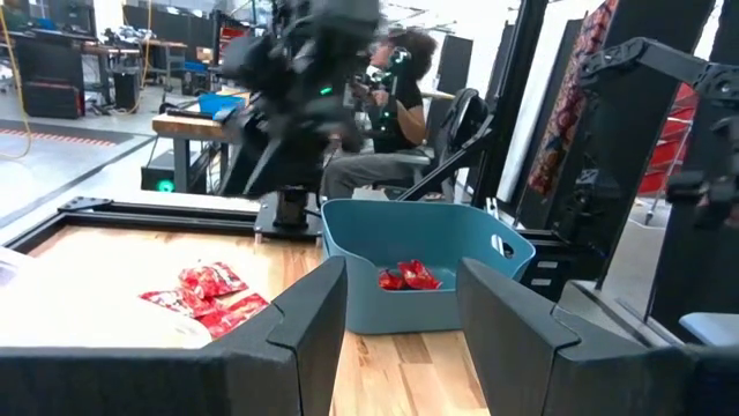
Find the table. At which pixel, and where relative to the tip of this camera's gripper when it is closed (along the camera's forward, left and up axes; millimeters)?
(295, 257), offset (522, 140, -58)

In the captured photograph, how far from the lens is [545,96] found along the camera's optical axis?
10.104 feet

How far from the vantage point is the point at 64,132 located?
4053 mm

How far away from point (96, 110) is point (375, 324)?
5.974 metres

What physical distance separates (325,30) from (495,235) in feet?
1.286

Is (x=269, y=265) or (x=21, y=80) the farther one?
(x=21, y=80)

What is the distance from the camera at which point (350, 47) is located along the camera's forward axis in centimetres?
35.0

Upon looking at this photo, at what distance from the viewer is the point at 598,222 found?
2.595 ft

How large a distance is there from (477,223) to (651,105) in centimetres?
186.2

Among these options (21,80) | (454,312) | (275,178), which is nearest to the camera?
(275,178)

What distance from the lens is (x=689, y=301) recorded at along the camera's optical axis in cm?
192.8

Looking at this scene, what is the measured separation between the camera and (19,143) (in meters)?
3.511

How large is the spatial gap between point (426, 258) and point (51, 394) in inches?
24.17

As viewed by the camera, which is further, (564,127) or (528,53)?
(564,127)

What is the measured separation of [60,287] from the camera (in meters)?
0.253

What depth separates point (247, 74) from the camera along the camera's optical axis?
12.65 inches

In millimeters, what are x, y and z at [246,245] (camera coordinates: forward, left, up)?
(642, 215, -59)

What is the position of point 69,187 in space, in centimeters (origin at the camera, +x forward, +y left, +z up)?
(278.1, 226.9, 17.8)
